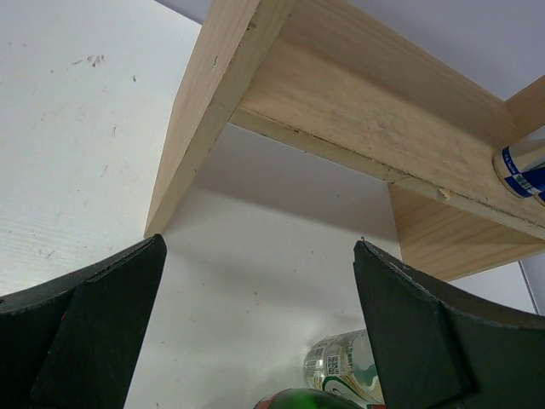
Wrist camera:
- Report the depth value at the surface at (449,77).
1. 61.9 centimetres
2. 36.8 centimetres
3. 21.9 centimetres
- 2
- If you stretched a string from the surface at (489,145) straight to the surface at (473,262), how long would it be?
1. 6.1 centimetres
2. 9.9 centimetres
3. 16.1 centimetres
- 3
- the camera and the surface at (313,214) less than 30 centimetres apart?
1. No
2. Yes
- 1
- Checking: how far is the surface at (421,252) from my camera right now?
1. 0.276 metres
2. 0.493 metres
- 2
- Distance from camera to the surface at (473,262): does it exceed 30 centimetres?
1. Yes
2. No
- 1
